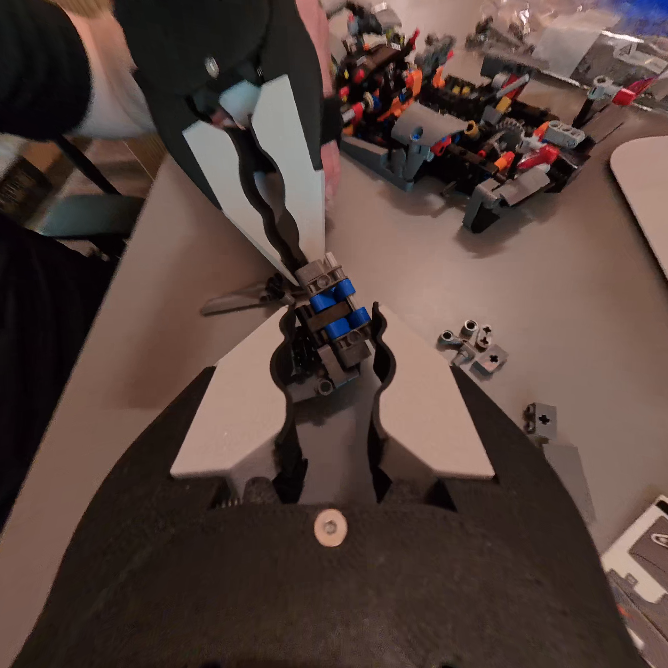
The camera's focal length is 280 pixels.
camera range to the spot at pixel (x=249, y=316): 19.9 cm
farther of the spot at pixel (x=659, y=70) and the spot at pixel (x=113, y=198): the spot at pixel (x=113, y=198)
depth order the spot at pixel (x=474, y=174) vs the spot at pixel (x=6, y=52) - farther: the spot at pixel (x=6, y=52)
